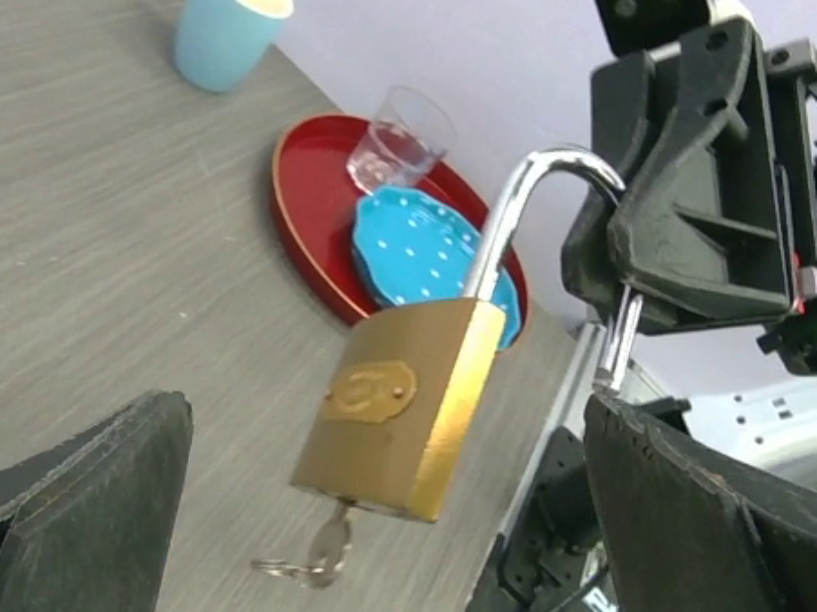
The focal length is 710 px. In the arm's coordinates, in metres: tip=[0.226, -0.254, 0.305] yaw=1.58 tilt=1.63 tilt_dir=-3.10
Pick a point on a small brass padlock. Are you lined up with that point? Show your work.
Small brass padlock: at (404, 392)
Where the gripper would land, going straight down: (351, 443)
Error right in the picture ≈ 0.005 m
Error up in the picture ≈ 0.008 m
Picture right, in the arm's axes = (cos(yaw), sin(yaw)) = (cos(1.58), sin(1.58)) = (-0.009, 1.000)
Picture up, in the arm's axes = (-sin(yaw), cos(yaw)) = (-1.000, -0.009)
Move = error right * picture right + error up * picture up = 0.005 * (-0.009, 1.000) + 0.008 * (-1.000, -0.009) = (-0.008, 0.005) m
New position = tip + move = (0.226, -0.254) + (-0.008, 0.005) = (0.218, -0.249) m
Distance to move = sqrt((-0.008)^2 + 0.005^2) = 0.009 m
Lined up (within 0.02 m)? 0.009 < 0.02, so yes
